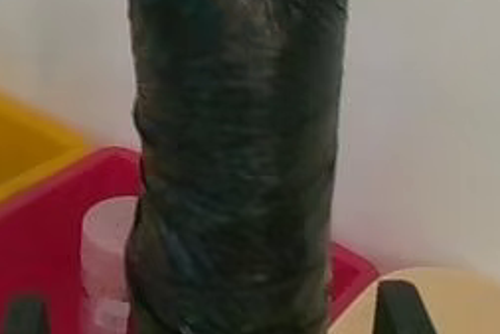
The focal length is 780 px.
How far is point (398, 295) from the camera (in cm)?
17.0
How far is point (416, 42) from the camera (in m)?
0.367
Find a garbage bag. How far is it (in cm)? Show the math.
Position in the image: (238, 46)
Opposite edges: (137, 78), (340, 78)
Size in the image = 340 - 137 = 203 px
Physical size ~ 4.2 cm
Distance = focal length * physical size / size in the image = 780 * 4.2 / 203 = 16.1 cm
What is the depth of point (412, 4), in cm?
36.1
